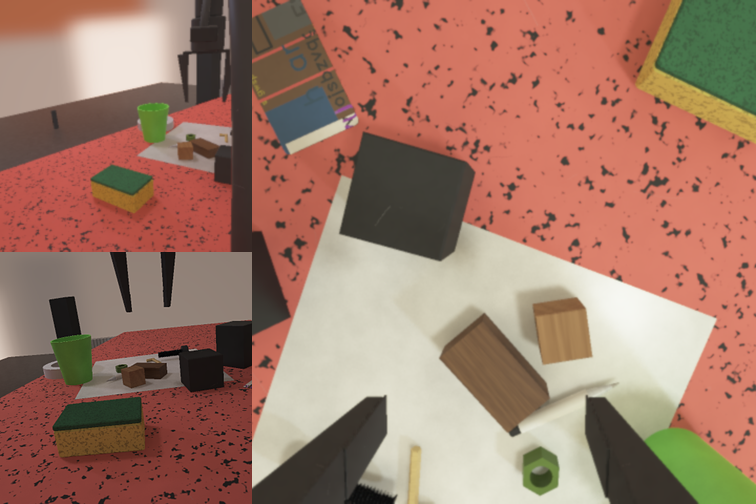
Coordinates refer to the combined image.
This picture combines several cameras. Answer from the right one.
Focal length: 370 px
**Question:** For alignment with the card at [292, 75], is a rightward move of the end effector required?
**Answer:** no

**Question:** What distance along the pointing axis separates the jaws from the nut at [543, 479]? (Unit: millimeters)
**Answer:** 133 mm along the approach axis.

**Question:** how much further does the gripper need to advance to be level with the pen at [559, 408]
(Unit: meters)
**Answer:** Approximately 0.128 m.

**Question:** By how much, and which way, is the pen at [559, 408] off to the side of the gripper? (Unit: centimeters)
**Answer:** I'd say 4.1 cm right.

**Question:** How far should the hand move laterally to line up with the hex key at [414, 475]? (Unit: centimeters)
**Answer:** It comes to 6.4 cm left.

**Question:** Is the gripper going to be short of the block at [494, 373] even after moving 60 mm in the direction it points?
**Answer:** yes

